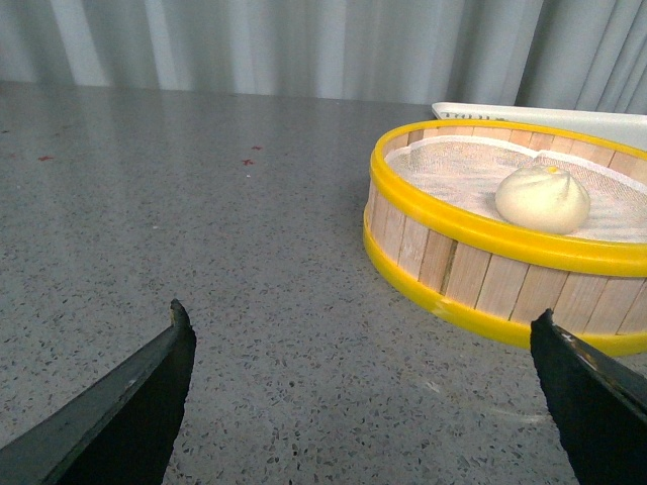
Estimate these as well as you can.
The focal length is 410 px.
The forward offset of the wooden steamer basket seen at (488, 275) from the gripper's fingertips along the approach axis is 0.093 m.
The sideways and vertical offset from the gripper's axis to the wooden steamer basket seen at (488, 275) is 0.076 m to the right and 0.045 m down.
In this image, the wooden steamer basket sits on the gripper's right.
